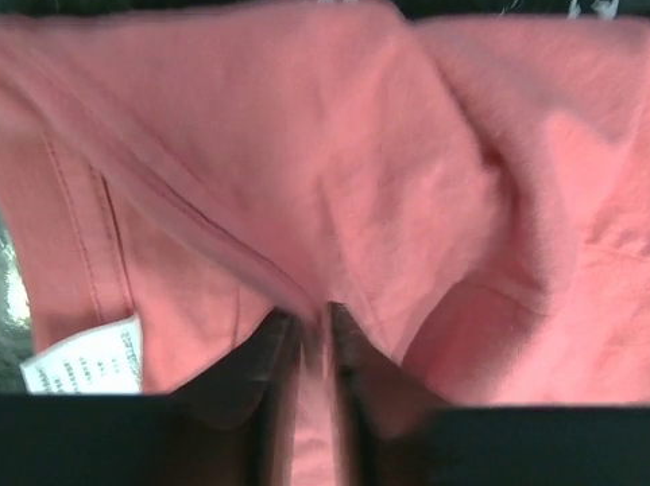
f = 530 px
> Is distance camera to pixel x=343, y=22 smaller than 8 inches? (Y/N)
Y
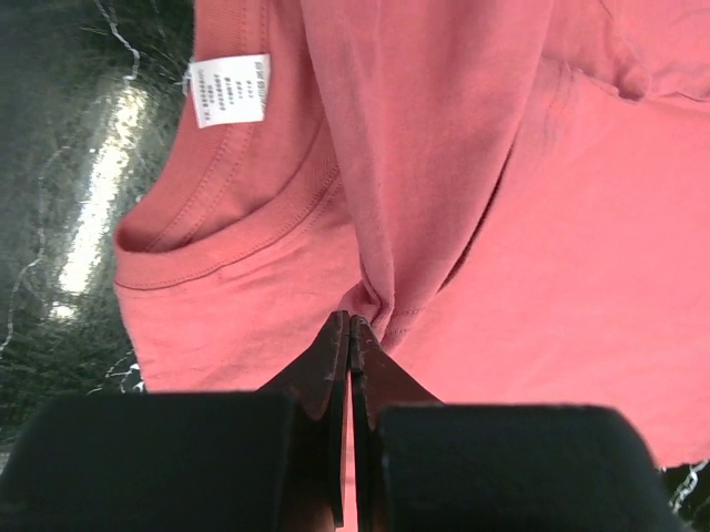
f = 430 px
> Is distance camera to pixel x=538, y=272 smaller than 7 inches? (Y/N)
N
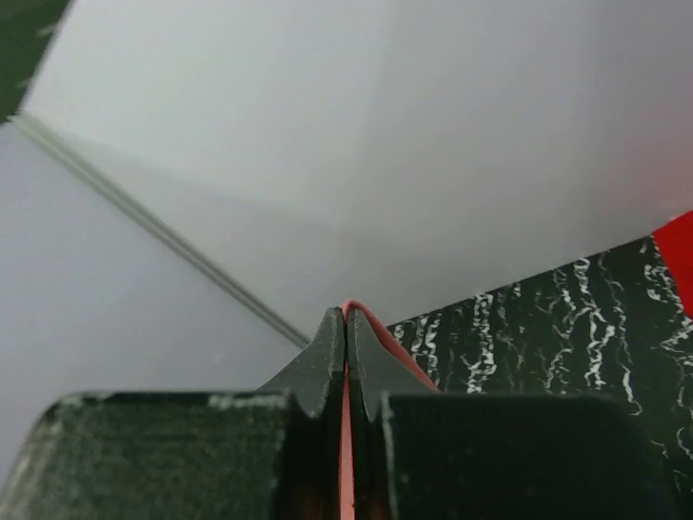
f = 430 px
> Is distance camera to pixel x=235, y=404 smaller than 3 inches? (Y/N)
Y
